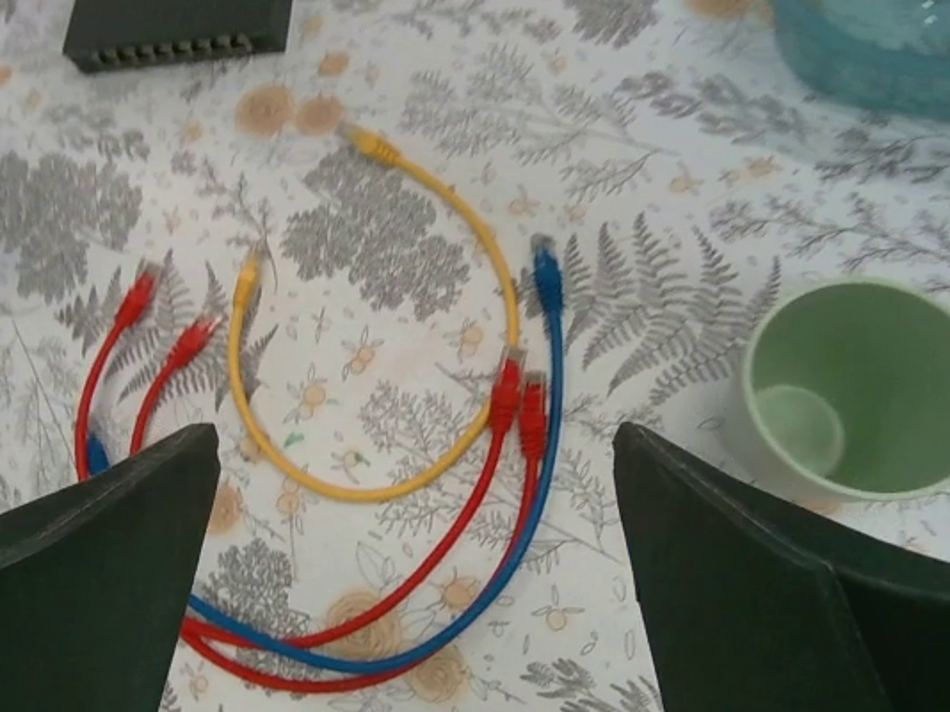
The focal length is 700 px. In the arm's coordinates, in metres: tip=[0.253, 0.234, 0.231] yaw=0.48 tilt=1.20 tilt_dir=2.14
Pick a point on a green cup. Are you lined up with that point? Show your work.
Green cup: at (860, 397)
Where the gripper would land, going straight down: (519, 522)
Error right in the image ≈ 0.151 m
Error up in the image ≈ 0.048 m
Image right, in the arm's axes = (cos(yaw), sin(yaw)) = (cos(0.48), sin(0.48)) = (0.887, 0.462)
Image up, in the arm's axes = (-sin(yaw), cos(yaw)) = (-0.462, 0.887)
Move = error right * image right + error up * image up = 0.151 * (0.887, 0.462) + 0.048 * (-0.462, 0.887) = (0.112, 0.112) m
Goal = tip + move = (0.253, 0.234) + (0.112, 0.112) = (0.365, 0.346) m
Length of the move = sqrt(0.112^2 + 0.112^2) = 0.158 m
Lined up (within 0.02 m)? 0.158 >= 0.02, so no
